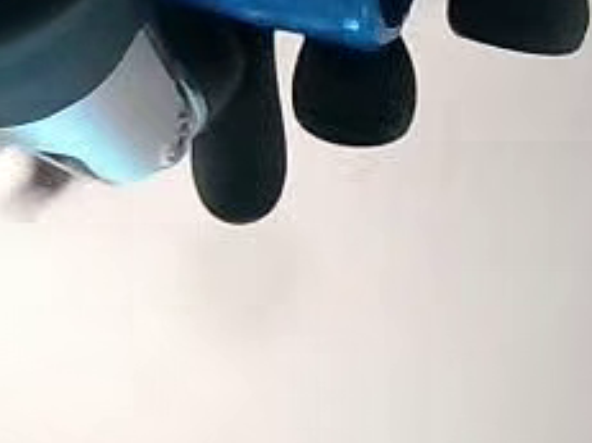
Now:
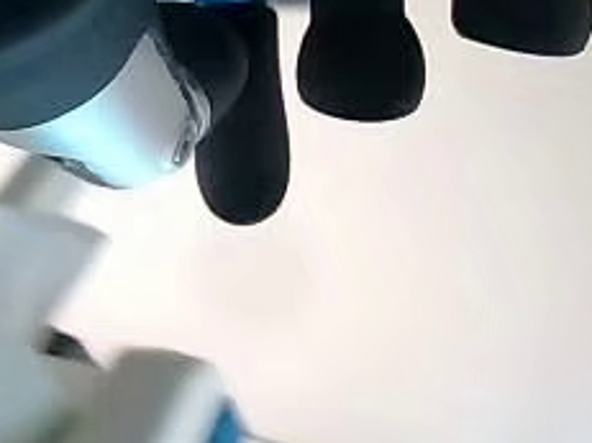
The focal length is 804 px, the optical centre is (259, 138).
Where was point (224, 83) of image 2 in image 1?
on the gripper
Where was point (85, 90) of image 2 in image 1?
on the gripper
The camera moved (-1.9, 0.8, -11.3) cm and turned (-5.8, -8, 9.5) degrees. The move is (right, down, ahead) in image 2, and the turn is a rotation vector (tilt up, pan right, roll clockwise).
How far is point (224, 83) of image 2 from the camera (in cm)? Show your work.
In image 1: it moves with the camera, so can't triangulate
Depth ≈ 11.3 cm
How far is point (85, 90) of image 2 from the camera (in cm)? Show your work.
In image 1: it moves with the camera, so can't triangulate
Depth ≈ 8.2 cm
